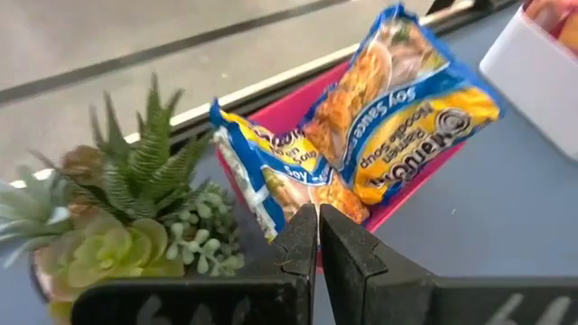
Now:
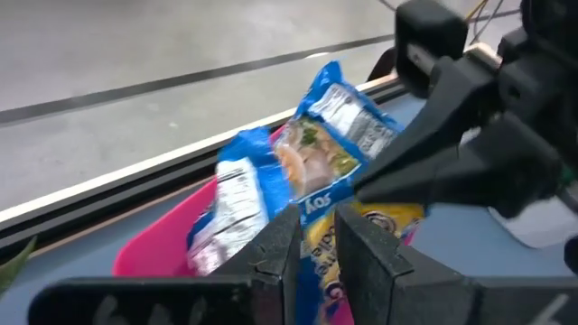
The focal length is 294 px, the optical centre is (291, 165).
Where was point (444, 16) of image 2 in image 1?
out of view
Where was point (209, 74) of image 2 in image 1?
[255, 23]
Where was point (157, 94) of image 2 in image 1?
[208, 45]
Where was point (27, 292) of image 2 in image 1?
hidden
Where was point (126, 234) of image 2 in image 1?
hidden
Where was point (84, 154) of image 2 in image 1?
hidden
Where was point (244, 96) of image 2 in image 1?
[290, 43]
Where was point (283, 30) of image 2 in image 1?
out of view
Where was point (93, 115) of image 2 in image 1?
[154, 68]
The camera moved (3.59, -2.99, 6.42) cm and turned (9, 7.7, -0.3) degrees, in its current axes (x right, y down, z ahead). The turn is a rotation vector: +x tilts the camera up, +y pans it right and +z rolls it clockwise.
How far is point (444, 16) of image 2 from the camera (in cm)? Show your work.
Match in image 1: out of view, so can't triangulate
Estimated depth ≈ 16.4 cm
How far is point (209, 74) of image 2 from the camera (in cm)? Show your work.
Match in image 1: (255, 23)
Lens distortion: small
With the camera's turn undone = (255, 23) rotated by (-9, -7.7, 0.3) degrees = (218, 73)
Shift in x = 218 − 209 = 9 px, too small to triangulate
Estimated depth ≈ 161.5 cm
